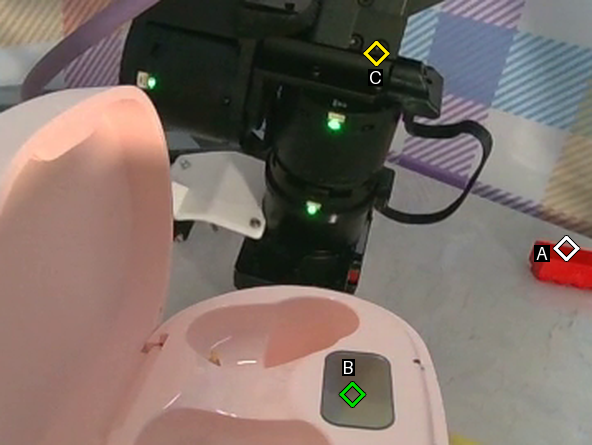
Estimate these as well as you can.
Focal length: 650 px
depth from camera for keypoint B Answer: 78mm
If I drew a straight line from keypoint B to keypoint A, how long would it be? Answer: 543mm
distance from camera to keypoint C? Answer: 261mm
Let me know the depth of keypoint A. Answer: 570mm
